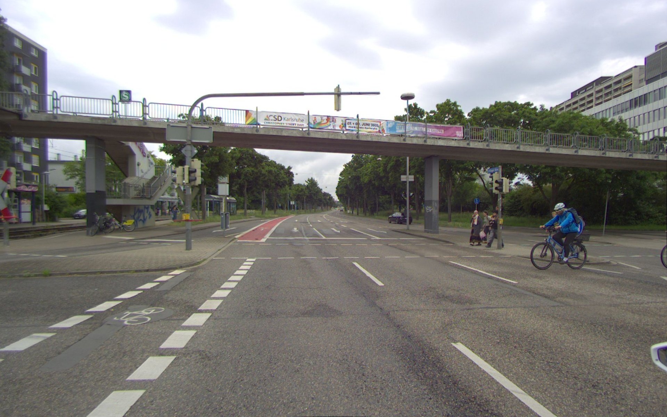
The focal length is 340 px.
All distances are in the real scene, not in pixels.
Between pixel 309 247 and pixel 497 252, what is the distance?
6791mm

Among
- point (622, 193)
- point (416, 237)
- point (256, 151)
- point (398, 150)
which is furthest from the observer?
point (256, 151)

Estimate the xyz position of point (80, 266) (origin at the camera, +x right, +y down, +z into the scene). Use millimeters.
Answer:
(-5962, 1229, 7970)

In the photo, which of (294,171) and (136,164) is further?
(294,171)

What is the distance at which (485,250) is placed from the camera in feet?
41.5

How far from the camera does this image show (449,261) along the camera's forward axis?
9.81 metres

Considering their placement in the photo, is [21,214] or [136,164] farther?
[21,214]

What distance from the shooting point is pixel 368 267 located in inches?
340

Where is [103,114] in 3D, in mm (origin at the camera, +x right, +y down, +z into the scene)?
(-11681, -4642, 17204)

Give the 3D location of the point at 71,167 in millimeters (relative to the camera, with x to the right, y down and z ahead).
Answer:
(-56523, -8998, 73104)

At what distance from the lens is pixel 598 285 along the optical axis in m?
7.00

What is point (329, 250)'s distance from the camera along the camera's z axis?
11854mm

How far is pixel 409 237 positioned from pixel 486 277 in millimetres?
10426

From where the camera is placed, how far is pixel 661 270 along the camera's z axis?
349 inches

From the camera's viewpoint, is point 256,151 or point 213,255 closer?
point 213,255

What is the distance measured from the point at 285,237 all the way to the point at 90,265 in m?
8.96

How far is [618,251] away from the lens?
13.2 m

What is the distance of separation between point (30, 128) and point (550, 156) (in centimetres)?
3116

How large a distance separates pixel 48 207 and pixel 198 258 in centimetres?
3339

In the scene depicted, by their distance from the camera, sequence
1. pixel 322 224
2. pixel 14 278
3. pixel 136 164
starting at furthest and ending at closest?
pixel 322 224
pixel 136 164
pixel 14 278

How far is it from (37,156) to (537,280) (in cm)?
7556

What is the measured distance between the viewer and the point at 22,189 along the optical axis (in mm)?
32781

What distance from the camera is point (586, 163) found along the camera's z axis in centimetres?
2499
